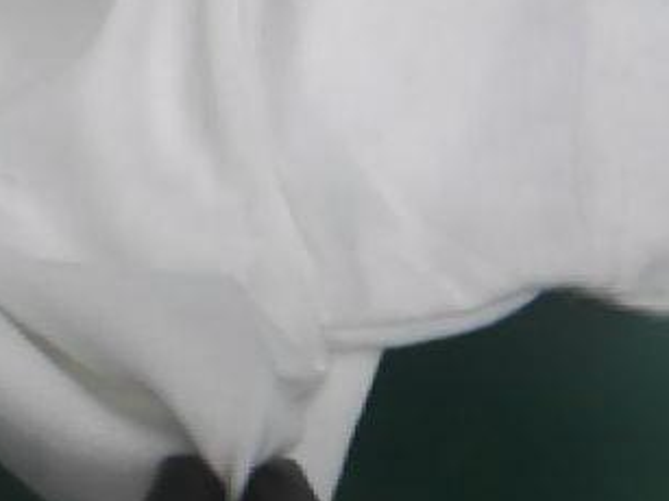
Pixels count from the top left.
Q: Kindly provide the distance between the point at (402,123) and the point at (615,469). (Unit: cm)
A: 7.2 centimetres.
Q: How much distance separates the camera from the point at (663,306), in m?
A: 0.187 metres.
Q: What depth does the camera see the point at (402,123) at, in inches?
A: 6.8 inches.
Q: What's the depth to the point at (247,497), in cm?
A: 10.6 centimetres.
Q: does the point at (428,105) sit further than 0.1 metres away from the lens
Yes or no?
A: Yes.
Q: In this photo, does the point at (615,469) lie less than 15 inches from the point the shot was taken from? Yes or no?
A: Yes.
